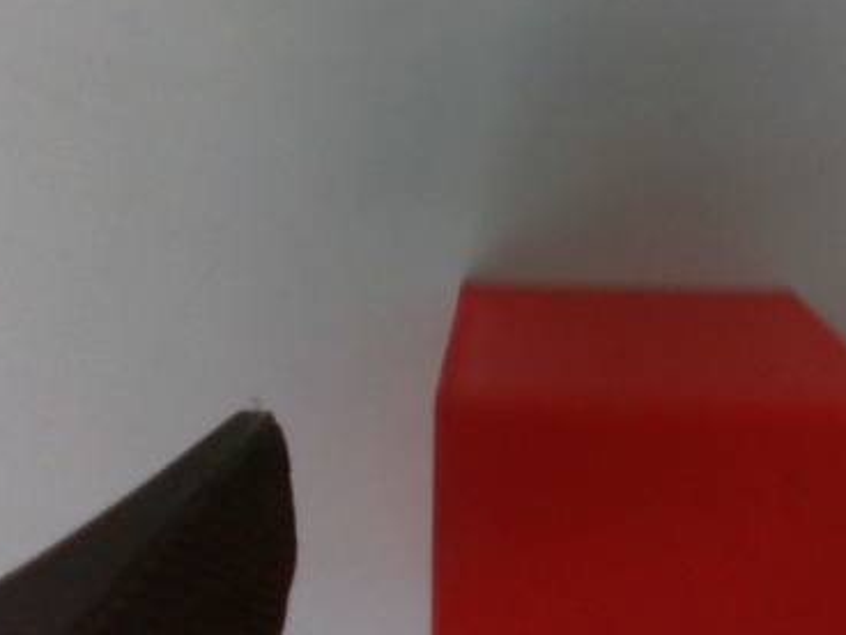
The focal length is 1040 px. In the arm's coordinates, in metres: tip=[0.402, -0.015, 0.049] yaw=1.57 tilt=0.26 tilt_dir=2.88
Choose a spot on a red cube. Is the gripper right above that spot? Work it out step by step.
Red cube: at (667, 452)
Going straight down, the gripper lands at: (600, 506)
Gap right in the picture ≈ 0.005 m
Gap up in the picture ≈ 0.011 m
Picture right, in the arm's axes = (cos(yaw), sin(yaw)) = (cos(1.57), sin(1.57)) = (0.001, 1.000)
Picture up, in the arm's axes = (-sin(yaw), cos(yaw)) = (-1.000, 0.001)
Move = gap right × picture right + gap up × picture up = 0.005 × (0.001, 1.000) + 0.011 × (-1.000, 0.001) = (-0.011, 0.005) m
New position = tip + move = (0.402, -0.015) + (-0.011, 0.005) = (0.391, -0.010) m
Distance to move = √((-0.011)² + 0.005²) = 0.012 m
Lined up (within 0.02 m)? 0.012 < 0.02, so yes
